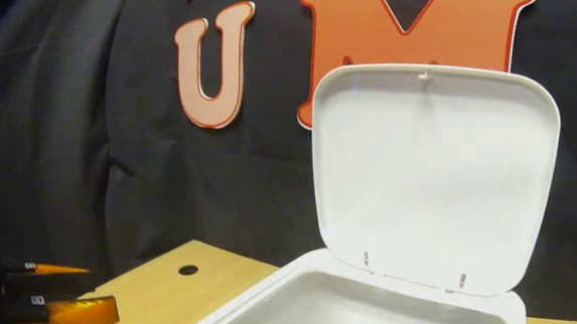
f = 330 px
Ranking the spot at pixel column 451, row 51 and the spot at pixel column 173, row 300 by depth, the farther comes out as the spot at pixel column 173, row 300.
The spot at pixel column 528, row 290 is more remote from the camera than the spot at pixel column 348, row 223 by 122 millimetres.
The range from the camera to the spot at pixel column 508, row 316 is 185 millimetres.
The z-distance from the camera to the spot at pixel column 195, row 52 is 693 millimetres.
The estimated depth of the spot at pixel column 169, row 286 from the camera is 773 millimetres.
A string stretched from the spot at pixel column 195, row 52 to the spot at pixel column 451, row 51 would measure 556 millimetres.
